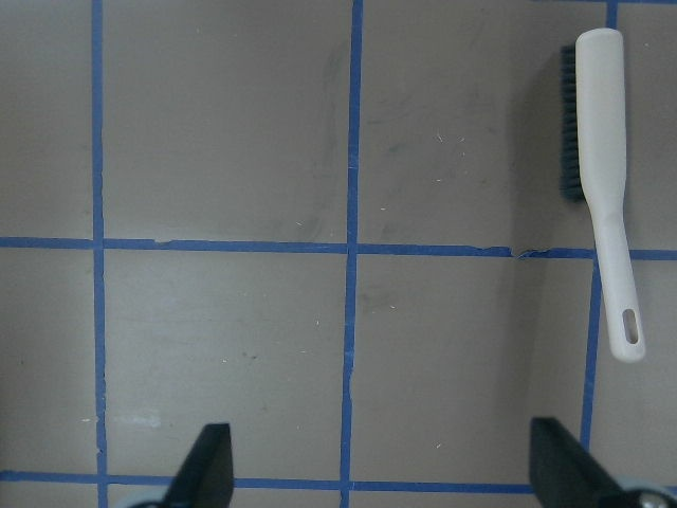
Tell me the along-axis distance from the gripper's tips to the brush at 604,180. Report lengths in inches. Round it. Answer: 10 inches more.
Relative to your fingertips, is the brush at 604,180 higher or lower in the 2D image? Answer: The brush at 604,180 is higher in the 2D image.
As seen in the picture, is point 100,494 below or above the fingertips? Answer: In the picture, point 100,494 is below the fingertips.
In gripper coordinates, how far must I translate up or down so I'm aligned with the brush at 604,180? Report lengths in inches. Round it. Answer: Go 4 inches up.
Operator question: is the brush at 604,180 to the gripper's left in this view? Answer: No.
